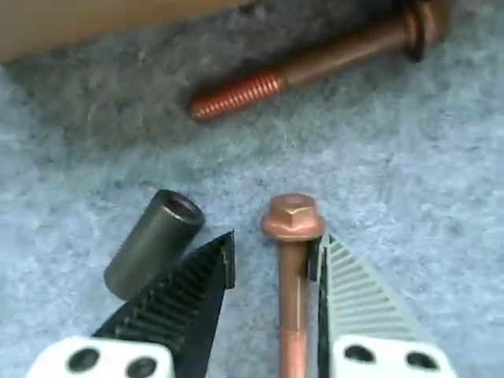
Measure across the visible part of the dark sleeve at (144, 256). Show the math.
Real size ≈ 3.8 cm
Edge pixels: (117, 296), (187, 198)
Size in pixels = √((187 − 117)² + (296 − 198)²) = 120 px
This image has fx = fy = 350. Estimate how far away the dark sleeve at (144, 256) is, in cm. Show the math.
Distance from the camera = focal length × real size / size in pixels = 350 × 3.8 / 120 = 11.1 cm
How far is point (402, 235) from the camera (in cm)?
11.9
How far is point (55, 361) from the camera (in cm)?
6.9
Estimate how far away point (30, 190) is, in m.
0.118
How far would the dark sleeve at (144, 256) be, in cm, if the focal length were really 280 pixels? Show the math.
Distance from the camera = focal length × real size / size in pixels = 280 × 3.8 / 120 = 8.9 cm
